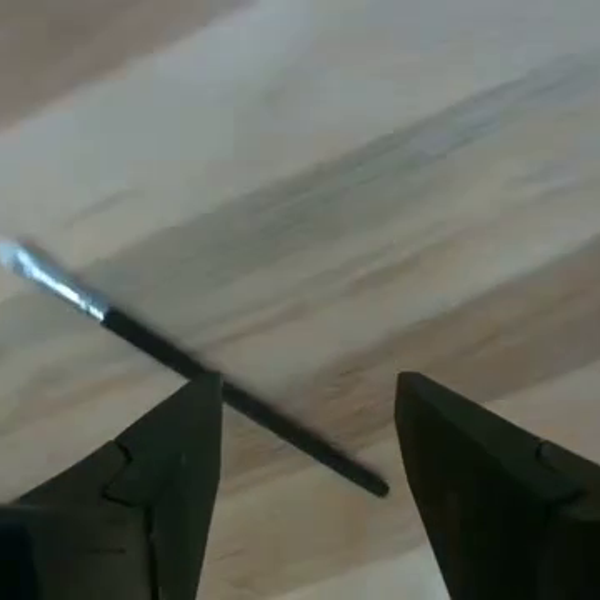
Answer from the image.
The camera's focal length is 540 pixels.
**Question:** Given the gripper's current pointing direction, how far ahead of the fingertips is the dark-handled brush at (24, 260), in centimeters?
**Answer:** 6 centimeters

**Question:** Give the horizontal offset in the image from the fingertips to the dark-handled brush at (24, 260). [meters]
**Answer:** 0.08 meters to the left

